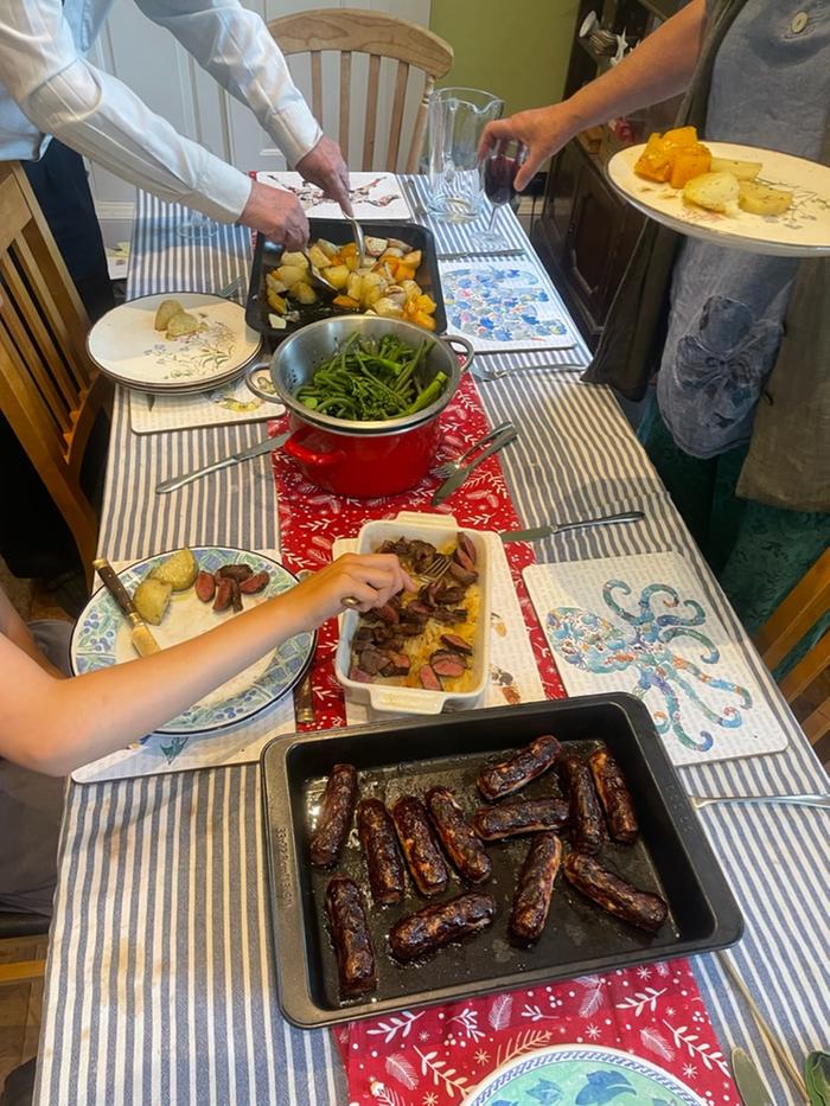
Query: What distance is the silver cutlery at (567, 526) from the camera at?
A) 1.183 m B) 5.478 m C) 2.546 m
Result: A) 1.183 m
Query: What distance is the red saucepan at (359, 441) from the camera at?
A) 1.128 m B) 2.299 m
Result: A) 1.128 m
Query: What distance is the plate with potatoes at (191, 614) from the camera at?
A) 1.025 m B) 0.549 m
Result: A) 1.025 m
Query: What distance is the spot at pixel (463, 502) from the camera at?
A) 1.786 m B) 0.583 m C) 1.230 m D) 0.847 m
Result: C) 1.230 m
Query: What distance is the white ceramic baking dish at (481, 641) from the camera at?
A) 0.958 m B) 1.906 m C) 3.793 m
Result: A) 0.958 m
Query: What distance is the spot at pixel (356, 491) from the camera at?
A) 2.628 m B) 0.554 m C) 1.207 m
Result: C) 1.207 m
